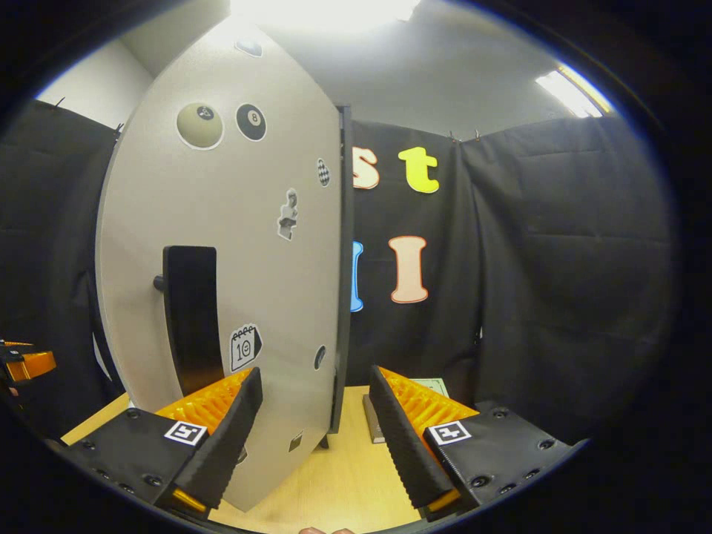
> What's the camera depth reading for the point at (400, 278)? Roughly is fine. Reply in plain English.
Approximately 965 millimeters.
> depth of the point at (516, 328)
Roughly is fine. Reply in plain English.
752 millimeters or so.
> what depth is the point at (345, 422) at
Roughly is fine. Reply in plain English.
It's roughly 586 millimeters from the lens.
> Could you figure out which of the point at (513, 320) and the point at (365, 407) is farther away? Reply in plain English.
The point at (513, 320) sits farther back.
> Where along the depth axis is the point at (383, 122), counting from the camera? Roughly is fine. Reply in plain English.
Estimated at 1040 millimeters.
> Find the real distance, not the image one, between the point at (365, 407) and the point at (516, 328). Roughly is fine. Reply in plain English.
The distance is about 652 millimeters.
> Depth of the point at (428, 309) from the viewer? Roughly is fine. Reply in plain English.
About 991 millimeters from the camera.
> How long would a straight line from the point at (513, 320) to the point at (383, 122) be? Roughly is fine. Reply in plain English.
approx 1201 millimeters
